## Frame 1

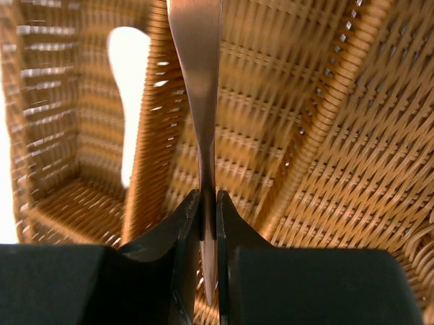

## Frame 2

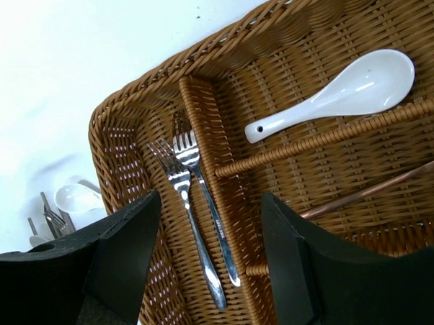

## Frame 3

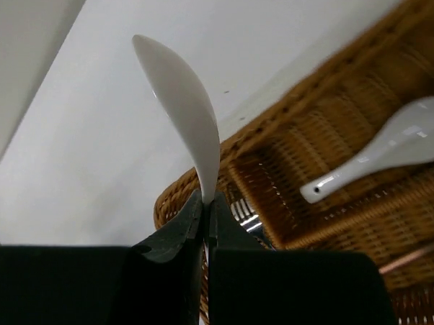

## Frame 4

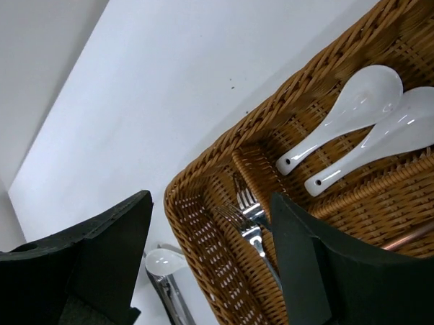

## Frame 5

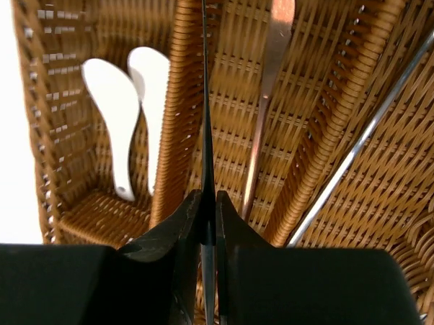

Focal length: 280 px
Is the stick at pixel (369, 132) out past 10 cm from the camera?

yes

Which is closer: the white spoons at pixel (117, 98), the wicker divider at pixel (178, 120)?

the wicker divider

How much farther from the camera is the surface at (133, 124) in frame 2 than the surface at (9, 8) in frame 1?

15.9 cm

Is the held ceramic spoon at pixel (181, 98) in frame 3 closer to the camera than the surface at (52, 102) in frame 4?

yes

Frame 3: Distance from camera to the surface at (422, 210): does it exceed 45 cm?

no

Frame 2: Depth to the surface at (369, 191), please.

22.2 cm

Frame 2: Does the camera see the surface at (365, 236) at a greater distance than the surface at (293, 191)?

no

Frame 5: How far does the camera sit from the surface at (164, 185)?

19.2 cm

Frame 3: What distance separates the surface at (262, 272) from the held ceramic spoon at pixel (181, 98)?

8.6 cm

